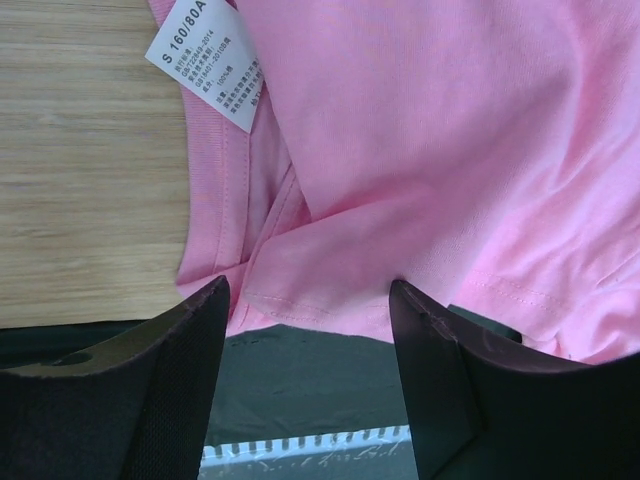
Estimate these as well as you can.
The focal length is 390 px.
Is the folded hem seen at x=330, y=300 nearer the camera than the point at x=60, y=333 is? Yes.
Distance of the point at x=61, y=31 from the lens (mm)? I'd say 125mm.
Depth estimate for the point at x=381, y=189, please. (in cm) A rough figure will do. Its depth is about 15cm.
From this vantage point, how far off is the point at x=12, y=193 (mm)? I'd estimate 149mm.
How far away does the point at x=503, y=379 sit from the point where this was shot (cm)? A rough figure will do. Maybe 6cm.
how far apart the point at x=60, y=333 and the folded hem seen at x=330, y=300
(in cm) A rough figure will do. About 13cm.
